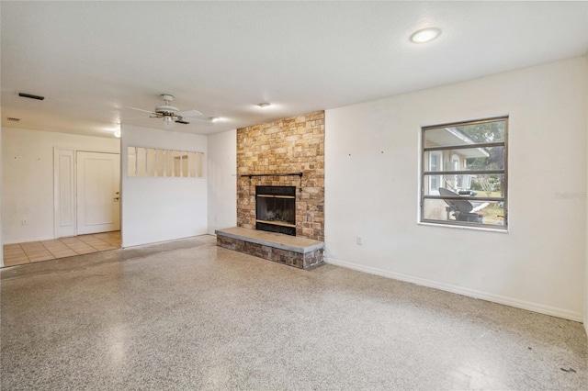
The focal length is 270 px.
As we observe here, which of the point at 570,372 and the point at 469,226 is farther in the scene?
the point at 469,226

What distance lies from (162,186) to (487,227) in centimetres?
628

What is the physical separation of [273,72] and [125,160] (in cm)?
432

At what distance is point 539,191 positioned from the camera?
2.84 meters

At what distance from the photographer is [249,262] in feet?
15.4

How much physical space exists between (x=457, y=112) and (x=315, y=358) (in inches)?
125

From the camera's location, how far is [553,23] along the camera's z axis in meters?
2.11

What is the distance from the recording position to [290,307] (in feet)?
9.81

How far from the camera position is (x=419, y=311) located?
9.45 ft

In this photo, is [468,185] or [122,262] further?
[122,262]

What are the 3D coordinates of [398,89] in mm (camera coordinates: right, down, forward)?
(1373, -1397, 3586)

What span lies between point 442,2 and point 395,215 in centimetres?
260

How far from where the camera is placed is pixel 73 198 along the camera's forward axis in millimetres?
6906

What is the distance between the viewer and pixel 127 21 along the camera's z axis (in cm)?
209

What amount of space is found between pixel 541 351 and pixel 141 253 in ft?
19.1

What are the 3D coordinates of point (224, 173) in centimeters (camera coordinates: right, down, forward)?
(-171, -53, 670)

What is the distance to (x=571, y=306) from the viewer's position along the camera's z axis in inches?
106

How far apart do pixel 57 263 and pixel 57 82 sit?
305cm

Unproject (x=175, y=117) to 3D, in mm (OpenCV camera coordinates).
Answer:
(-1736, -1155, 4004)

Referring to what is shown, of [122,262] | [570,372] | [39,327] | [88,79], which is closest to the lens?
[570,372]

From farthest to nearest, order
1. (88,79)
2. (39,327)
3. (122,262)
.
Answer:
(122,262) → (88,79) → (39,327)

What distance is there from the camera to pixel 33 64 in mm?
2820

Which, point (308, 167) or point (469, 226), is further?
point (308, 167)
